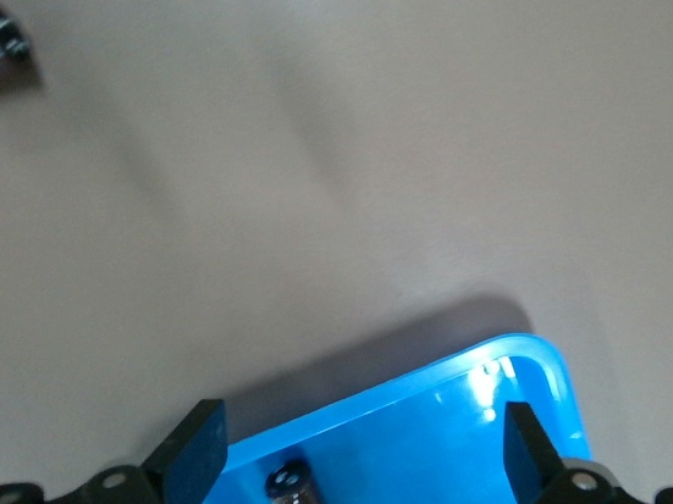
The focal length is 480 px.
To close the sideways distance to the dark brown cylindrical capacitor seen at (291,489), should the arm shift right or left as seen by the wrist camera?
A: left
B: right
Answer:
A: left
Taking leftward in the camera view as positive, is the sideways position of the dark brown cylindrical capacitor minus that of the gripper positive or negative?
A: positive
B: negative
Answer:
A: positive
